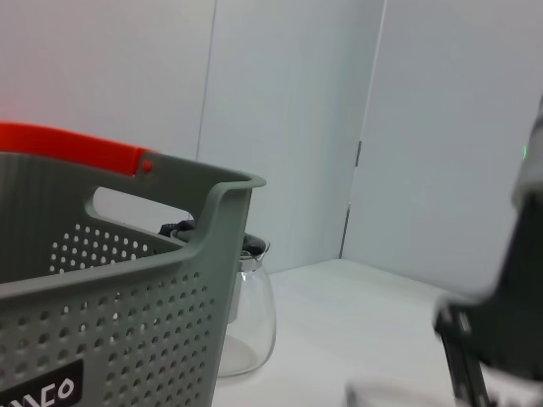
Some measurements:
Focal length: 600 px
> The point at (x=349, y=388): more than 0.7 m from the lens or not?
no
